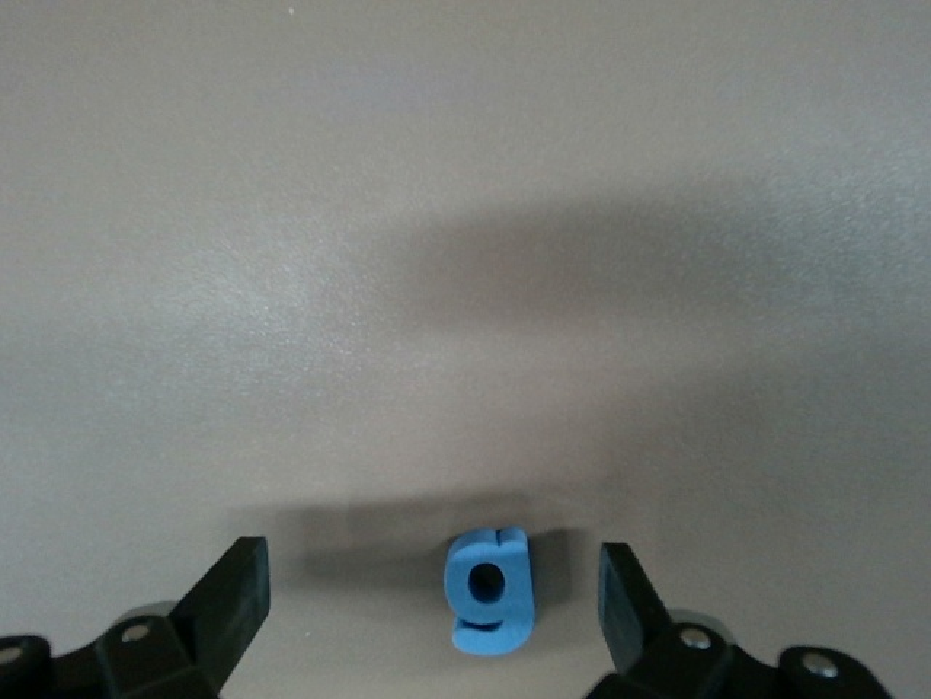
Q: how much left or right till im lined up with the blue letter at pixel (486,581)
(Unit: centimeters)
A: From here, 1.5 centimetres to the right.
